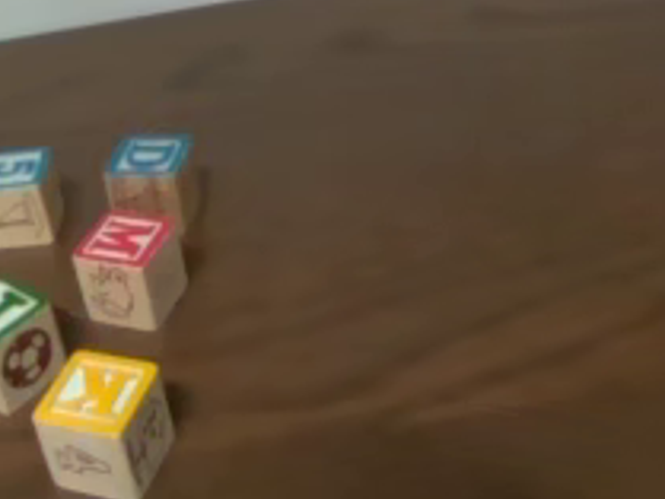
far object the spot at x=132, y=11 vs the spot at x=128, y=211: spot at x=132, y=11
the spot at x=195, y=392–the spot at x=561, y=290 distance (cm): 13
farther from lens, the spot at x=561, y=290 or the spot at x=265, y=462: spot at x=561, y=290
